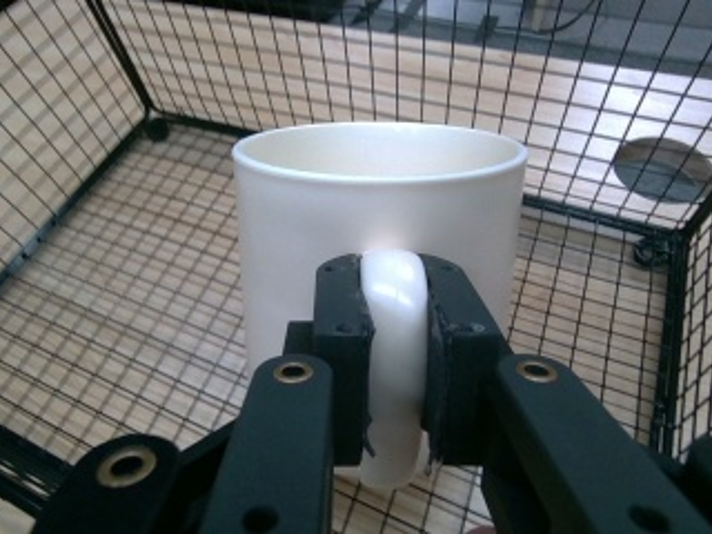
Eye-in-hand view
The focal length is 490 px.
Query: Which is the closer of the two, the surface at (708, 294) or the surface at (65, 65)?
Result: the surface at (708, 294)
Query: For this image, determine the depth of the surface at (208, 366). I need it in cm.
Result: 21.9 cm
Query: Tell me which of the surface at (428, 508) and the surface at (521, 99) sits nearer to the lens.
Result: the surface at (428, 508)
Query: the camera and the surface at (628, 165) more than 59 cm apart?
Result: no
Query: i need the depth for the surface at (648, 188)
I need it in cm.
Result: 25.0 cm
